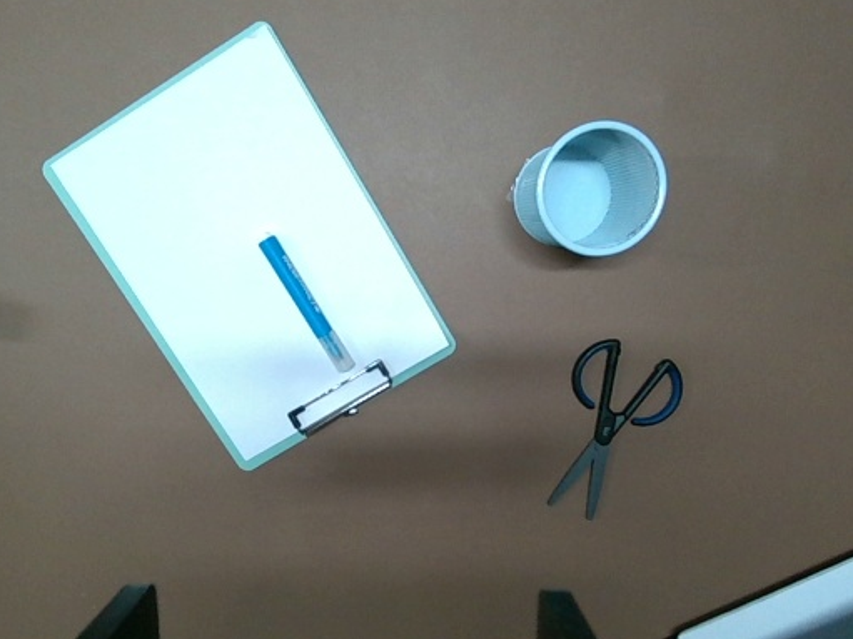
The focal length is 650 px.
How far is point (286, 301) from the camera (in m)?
0.551
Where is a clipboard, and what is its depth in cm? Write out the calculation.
Location: (159, 169)
Endpoints: (152, 92), (353, 414)
Apparent size = sqrt((353 - 152)^2 + (414 - 92)^2) = 380 px
Real size: about 31.3 cm
Depth = focal length * real size / apparent size = 650 * 31.3 / 380 = 53.5 cm
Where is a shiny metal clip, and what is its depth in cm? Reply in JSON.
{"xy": [339, 404], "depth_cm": 56.3}
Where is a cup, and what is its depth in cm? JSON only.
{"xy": [595, 189], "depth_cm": 52.8}
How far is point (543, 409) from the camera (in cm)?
57.0
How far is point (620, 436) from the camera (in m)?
0.574
